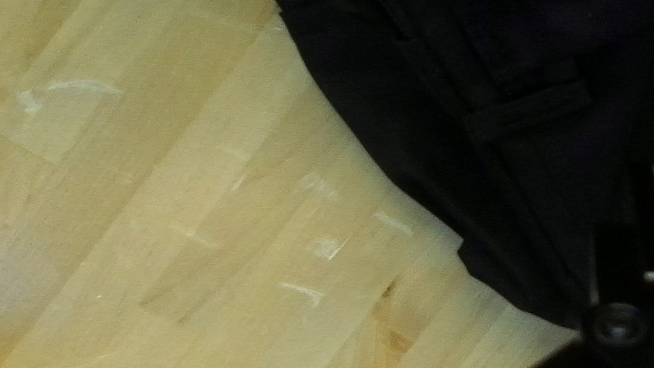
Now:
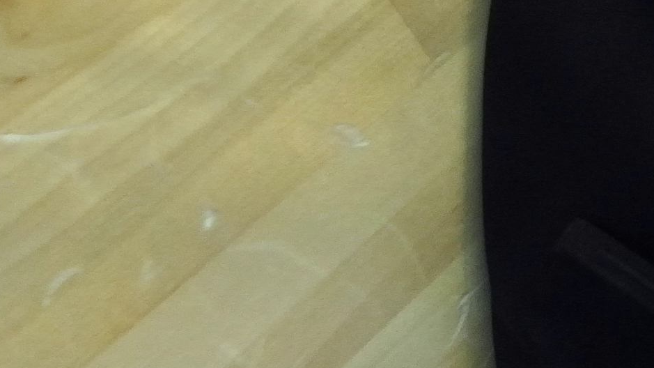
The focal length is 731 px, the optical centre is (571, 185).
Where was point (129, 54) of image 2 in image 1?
out of view
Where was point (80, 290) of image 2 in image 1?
out of view
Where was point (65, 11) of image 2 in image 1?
out of view
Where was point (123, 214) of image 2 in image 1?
out of view
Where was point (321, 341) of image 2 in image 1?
out of view
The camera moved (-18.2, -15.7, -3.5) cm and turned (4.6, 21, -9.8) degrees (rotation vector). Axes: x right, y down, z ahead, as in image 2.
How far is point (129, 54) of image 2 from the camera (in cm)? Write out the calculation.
In image 1: out of view, so can't triangulate
Depth by eye: about 17.8 cm
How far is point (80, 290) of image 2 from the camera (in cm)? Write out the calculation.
In image 1: out of view, so can't triangulate
Depth by eye: about 18.6 cm
